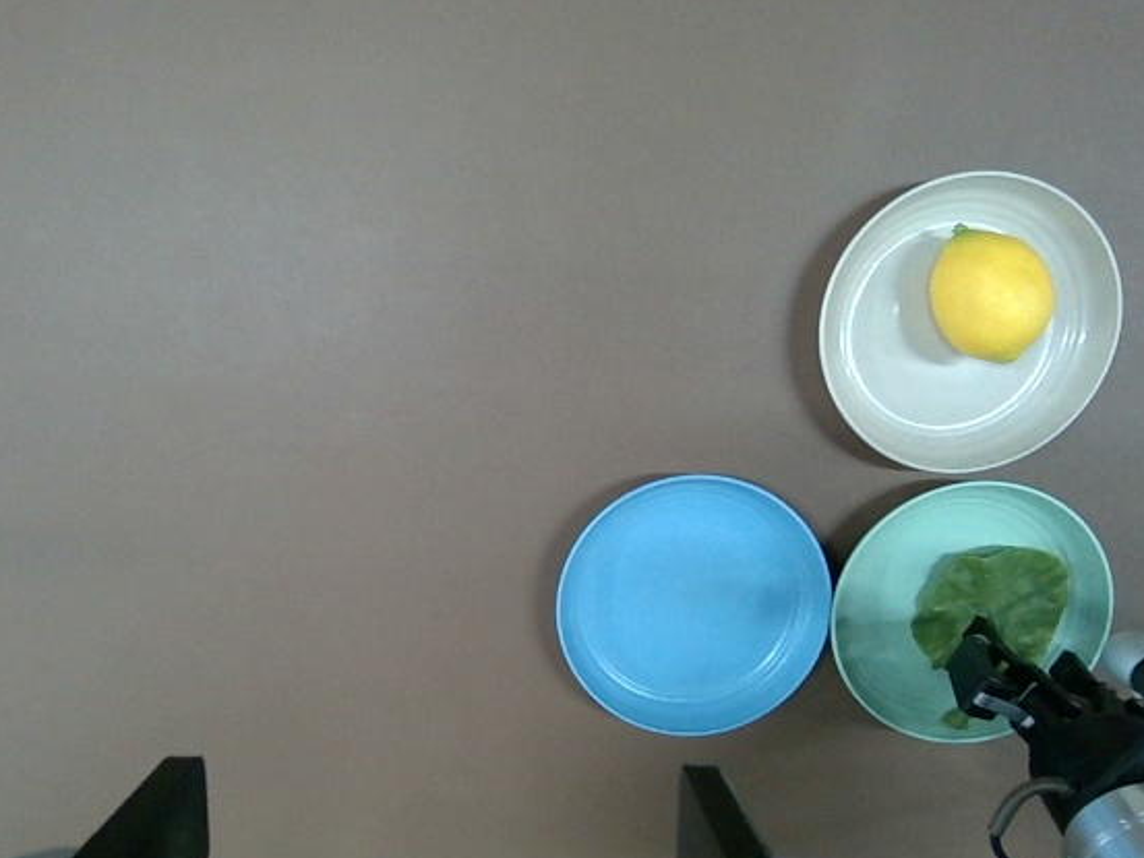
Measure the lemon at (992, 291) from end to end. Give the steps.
Physical size ≈ 7.6 cm
Edge pixels: (976, 357), (1006, 235)
Size in the image = √((1006 − 976)² + (357 − 235)²) = 126 px
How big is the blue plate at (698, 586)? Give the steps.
Physical size ≈ 19.8 cm
Edge pixels: (557, 605), (830, 605)
Size in the image = 830 − 557 = 273 px
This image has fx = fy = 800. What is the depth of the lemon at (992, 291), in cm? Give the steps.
Depth = focal length × physical size ÷ size in the image = 800 × 7.6 ÷ 126 = 48.3 cm
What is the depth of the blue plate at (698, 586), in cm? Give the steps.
Depth = focal length × physical size ÷ size in the image = 800 × 19.8 ÷ 273 = 58.0 cm
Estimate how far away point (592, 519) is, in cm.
59.3
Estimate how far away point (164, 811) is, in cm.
13.2
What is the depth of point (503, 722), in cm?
62.6
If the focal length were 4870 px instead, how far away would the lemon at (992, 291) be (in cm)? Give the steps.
Depth = focal length × physical size ÷ size in the image = 4870 × 7.6 ÷ 126 = 293.7 cm
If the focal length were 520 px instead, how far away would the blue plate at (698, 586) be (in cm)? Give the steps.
Depth = focal length × physical size ÷ size in the image = 520 × 19.8 ÷ 273 = 37.7 cm
